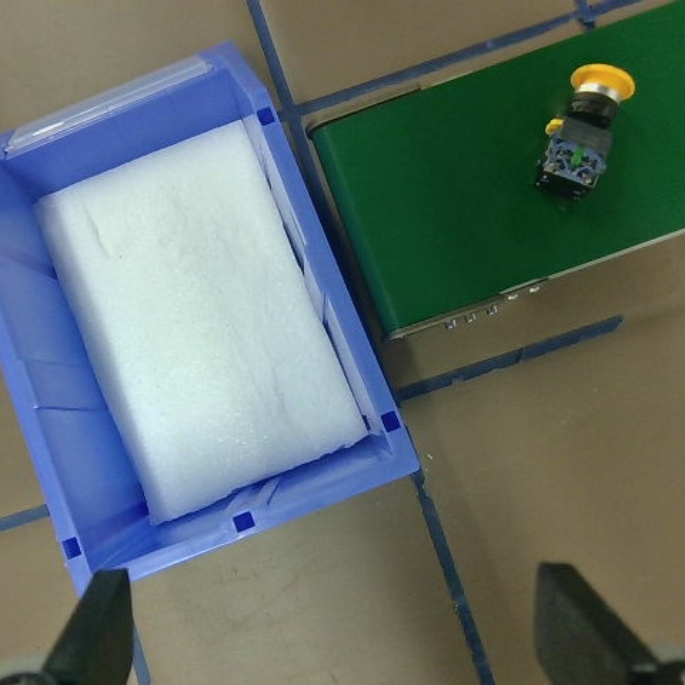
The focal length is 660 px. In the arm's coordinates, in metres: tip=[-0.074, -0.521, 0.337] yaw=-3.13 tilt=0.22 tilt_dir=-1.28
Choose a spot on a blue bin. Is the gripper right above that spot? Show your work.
Blue bin: at (93, 493)
Where the gripper would land: (323, 490)
Gap right in the image ≈ -0.140 m
Gap up in the image ≈ -0.006 m
Image right, in the arm's axes = (cos(yaw), sin(yaw)) = (cos(-3.13), sin(-3.13)) = (-1.000, -0.012)
Image up, in the arm's axes = (-sin(yaw), cos(yaw)) = (0.012, -1.000)
Move = gap right × image right + gap up × image up = -0.140 × (-1.000, -0.012) + (-0.006) × (0.012, -1.000) = (0.140, 0.008) m
Target = tip + move = (-0.074, -0.521) + (0.140, 0.008) = (0.066, -0.513) m
Length of the move = √(0.140² + 0.008²) = 0.140 m
Lined up (within 0.02 m)? 0.140 ≥ 0.02, so no
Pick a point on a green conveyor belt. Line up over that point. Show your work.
Green conveyor belt: at (430, 170)
Where the gripper would land: (323, 490)
Gap right in the image ≈ 0.074 m
Gap up in the image ≈ 0.201 m
Image right, in the arm's axes = (cos(yaw), sin(yaw)) = (cos(-3.13), sin(-3.13)) = (-1.000, -0.012)
Image up, in the arm's axes = (-sin(yaw), cos(yaw)) = (0.012, -1.000)
Move = gap right × image right + gap up × image up = 0.074 × (-1.000, -0.012) + 0.201 × (0.012, -1.000) = (-0.072, -0.202) m
Target = tip + move = (-0.074, -0.521) + (-0.072, -0.202) = (-0.146, -0.723) m
Length of the move = √((-0.072)² + (-0.202)²) = 0.214 m
Lined up already (within 0.02 m)? 0.214 ≥ 0.02, so no
